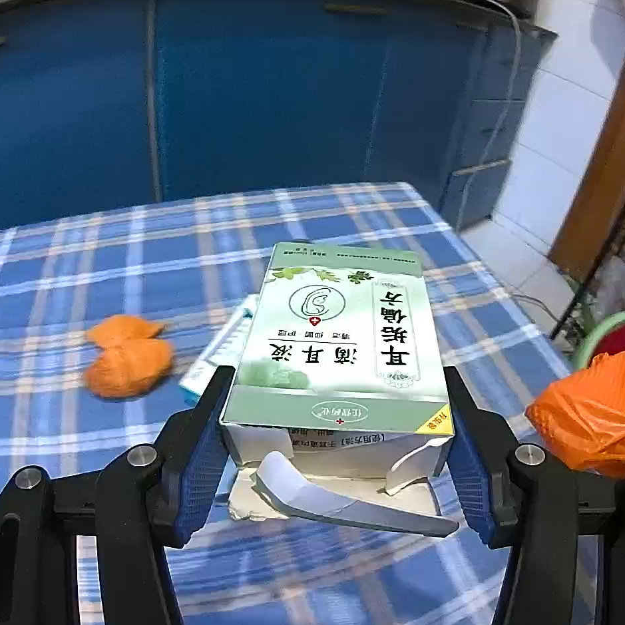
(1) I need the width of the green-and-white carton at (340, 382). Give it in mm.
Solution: 54 mm.
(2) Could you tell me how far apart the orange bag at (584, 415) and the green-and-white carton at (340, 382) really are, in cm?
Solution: 12.4 cm.
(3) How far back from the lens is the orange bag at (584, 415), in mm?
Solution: 151 mm.
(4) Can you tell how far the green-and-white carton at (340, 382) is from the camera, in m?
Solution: 0.102 m.
